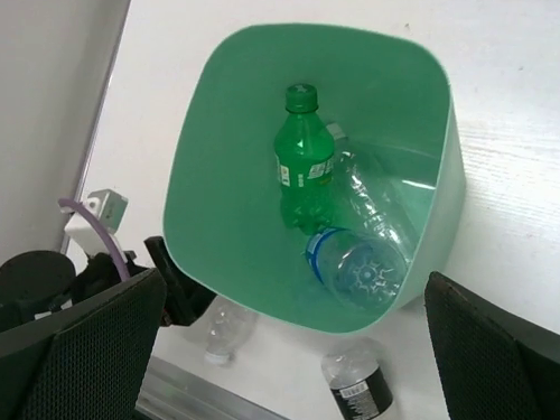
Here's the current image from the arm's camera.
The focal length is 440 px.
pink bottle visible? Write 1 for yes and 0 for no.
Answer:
0
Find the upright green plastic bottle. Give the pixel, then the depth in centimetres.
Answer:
(302, 161), 43.4 centimeters
